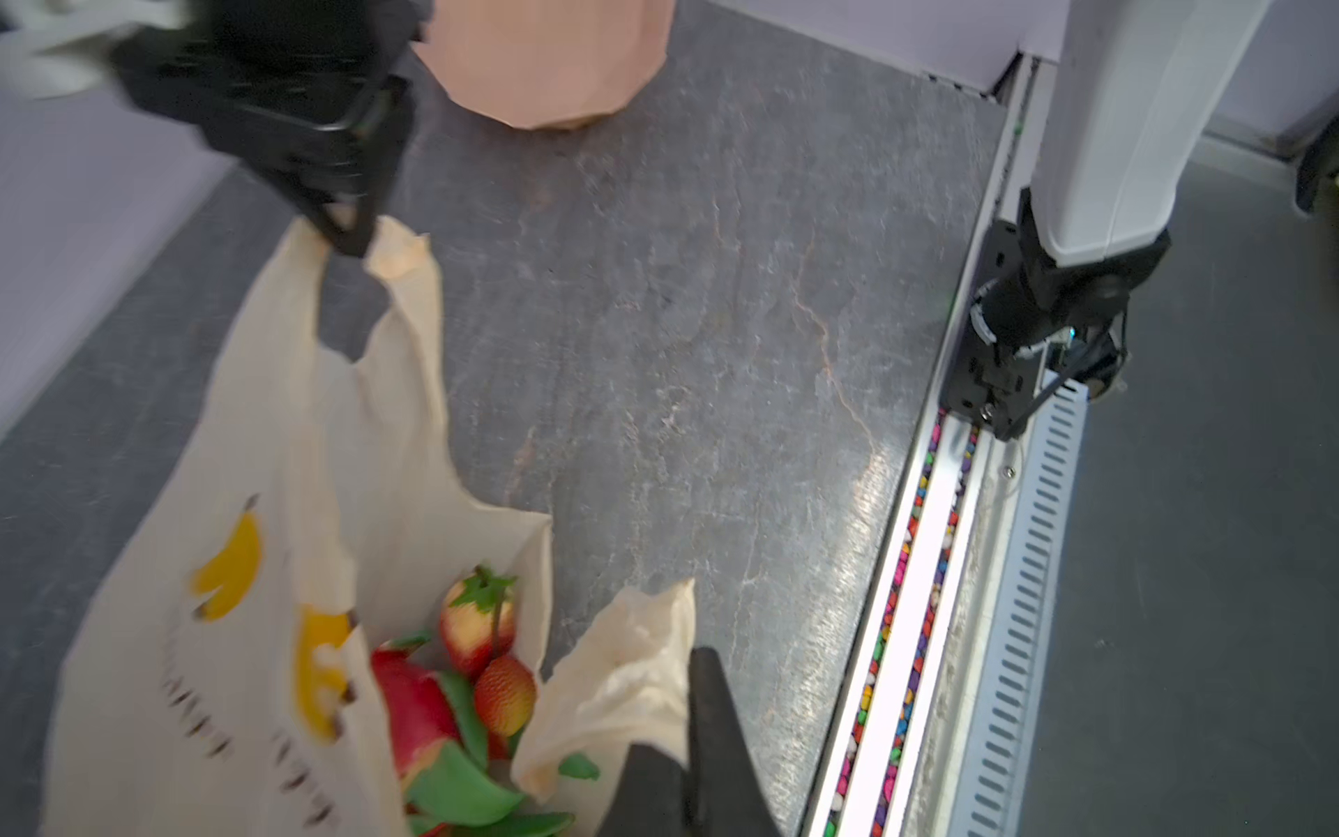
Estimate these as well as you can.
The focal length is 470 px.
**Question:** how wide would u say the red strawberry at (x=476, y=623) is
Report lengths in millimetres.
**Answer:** 44

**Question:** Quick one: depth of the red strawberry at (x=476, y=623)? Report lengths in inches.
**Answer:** 11.4

